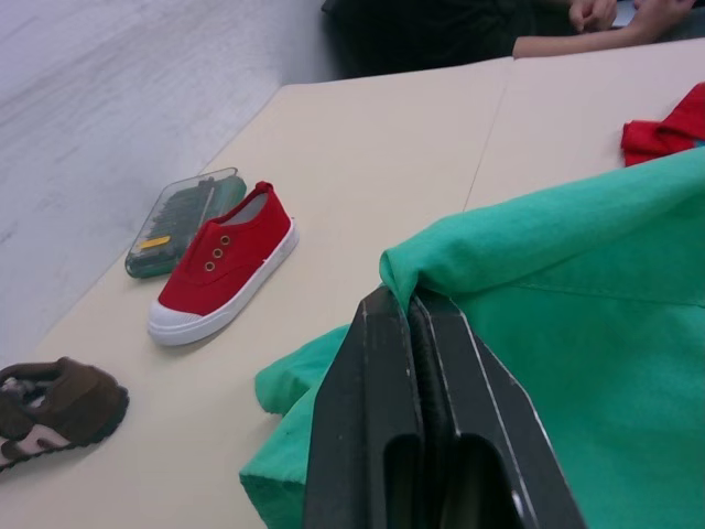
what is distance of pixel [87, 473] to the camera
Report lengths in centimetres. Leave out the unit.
33.4
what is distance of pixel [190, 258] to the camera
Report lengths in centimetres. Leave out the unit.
38.9
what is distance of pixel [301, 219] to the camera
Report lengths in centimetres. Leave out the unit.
49.3
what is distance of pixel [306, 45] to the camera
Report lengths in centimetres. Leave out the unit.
85.0
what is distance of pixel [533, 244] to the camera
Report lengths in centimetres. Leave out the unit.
9.4
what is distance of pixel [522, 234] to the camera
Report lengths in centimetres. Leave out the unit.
9.4
